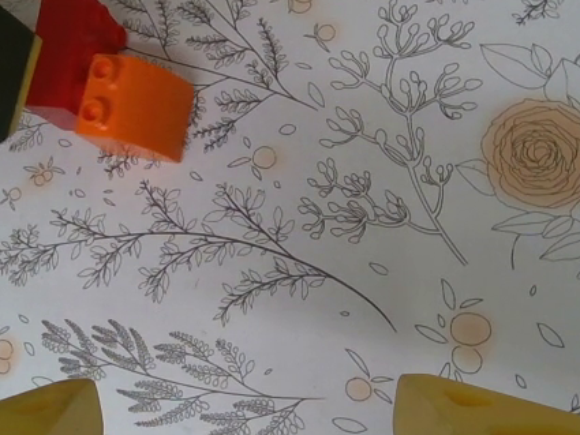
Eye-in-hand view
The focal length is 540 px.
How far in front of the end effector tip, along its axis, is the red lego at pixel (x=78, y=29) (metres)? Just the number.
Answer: 0.129
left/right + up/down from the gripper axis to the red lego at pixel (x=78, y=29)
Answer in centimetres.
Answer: left: 5.9 and up: 4.6
